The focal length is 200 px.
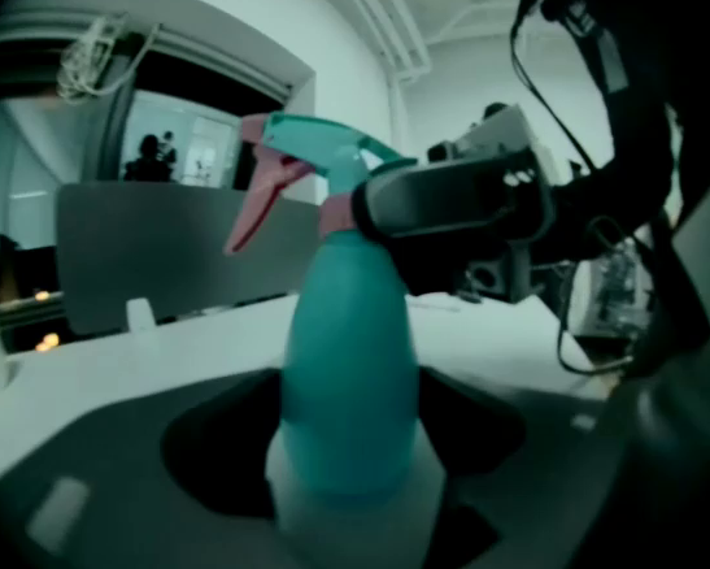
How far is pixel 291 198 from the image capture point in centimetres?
83.3

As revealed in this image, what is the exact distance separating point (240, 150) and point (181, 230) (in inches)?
39.11

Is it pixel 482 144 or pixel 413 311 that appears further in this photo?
pixel 413 311

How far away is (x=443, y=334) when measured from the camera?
10.89 inches

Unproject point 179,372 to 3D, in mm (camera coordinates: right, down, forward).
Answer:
(-191, 99, 161)

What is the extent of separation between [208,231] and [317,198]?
54.5cm

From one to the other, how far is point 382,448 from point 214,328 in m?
0.333

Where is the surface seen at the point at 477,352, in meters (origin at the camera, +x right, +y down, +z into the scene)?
(0.153, 0.087, 0.218)

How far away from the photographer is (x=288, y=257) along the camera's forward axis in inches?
18.14

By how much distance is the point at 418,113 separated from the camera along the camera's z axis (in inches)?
57.32

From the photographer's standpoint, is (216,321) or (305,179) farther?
(305,179)

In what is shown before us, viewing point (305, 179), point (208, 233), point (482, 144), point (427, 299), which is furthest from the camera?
point (305, 179)

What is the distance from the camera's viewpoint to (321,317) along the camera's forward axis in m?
0.071

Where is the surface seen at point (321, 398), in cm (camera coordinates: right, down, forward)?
(-1.3, 4.3, 6.8)

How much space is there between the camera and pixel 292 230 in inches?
18.01

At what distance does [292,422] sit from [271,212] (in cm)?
43.0

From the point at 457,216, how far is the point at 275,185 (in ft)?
0.321

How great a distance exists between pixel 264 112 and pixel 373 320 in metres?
1.259

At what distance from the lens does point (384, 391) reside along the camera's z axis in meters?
0.067

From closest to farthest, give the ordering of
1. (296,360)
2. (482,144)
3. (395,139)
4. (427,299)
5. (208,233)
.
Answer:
1. (296,360)
2. (482,144)
3. (208,233)
4. (427,299)
5. (395,139)

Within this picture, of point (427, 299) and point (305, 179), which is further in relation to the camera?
point (305, 179)

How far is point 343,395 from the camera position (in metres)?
0.067

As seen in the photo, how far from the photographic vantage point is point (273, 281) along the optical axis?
0.433 meters
